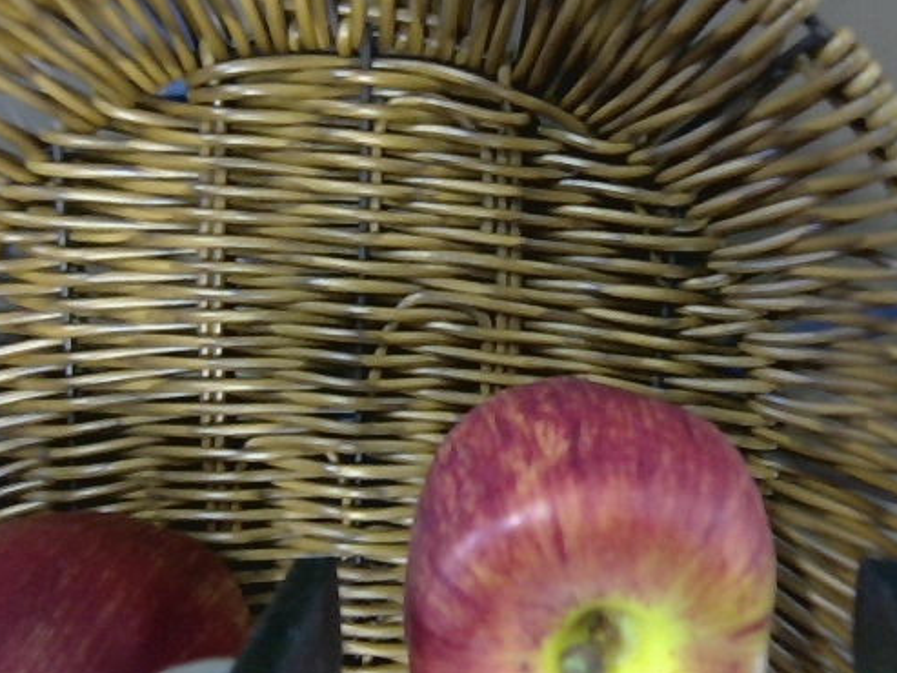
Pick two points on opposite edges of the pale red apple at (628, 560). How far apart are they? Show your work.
Actual size: about 5.8 cm
Edges: (410, 560), (774, 560)
Apparent size = 774 - 410 = 364 px
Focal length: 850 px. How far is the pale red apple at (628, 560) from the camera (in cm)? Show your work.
Distance = focal length * actual size / apparent size = 850 * 5.8 / 364 = 13.5 cm
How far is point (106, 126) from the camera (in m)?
0.17
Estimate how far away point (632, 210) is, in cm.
18.0
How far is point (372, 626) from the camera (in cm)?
20.1
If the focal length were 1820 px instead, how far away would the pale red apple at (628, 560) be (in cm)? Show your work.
Distance = focal length * actual size / apparent size = 1820 * 5.8 / 364 = 29.0 cm
